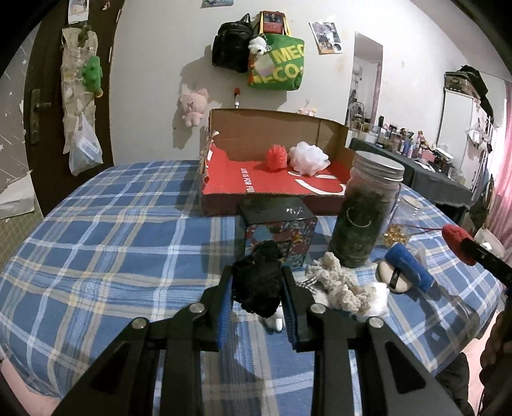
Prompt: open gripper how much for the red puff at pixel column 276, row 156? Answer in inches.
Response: 1.9 in

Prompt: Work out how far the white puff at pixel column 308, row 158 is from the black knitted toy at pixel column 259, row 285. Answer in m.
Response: 0.390 m

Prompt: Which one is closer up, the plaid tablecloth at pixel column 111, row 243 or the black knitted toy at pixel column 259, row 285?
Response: The black knitted toy

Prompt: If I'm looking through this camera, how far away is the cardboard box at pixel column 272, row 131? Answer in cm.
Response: 45.9 cm

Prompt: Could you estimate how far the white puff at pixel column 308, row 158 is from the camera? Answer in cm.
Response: 42.6 cm

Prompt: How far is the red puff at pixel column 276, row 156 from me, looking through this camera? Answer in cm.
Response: 41.2 cm

